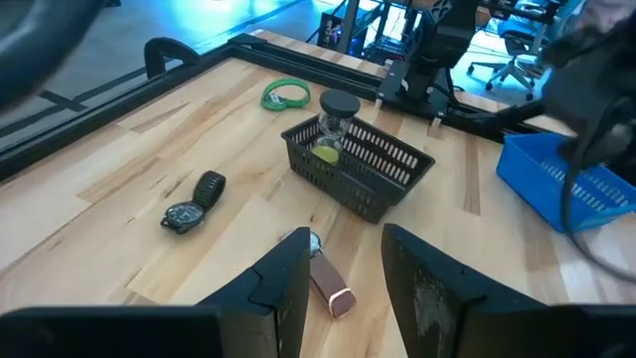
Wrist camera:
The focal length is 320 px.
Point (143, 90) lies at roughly 46.7 centimeters from the camera.
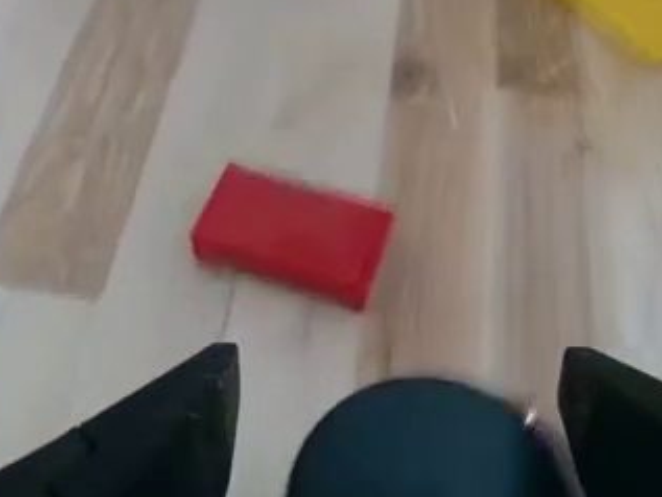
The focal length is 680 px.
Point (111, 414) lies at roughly 7.9 centimeters from the camera.
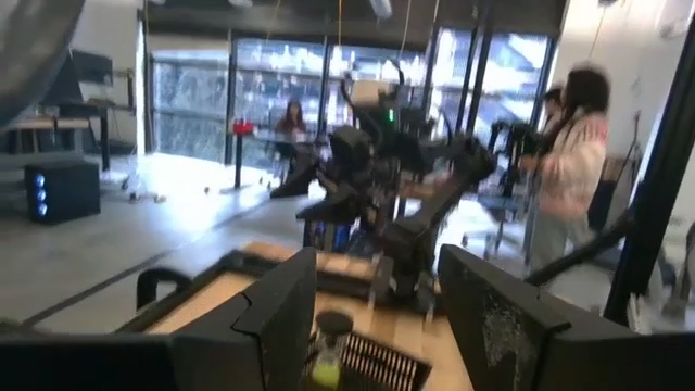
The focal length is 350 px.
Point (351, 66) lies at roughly 416.7 centimeters from the camera.
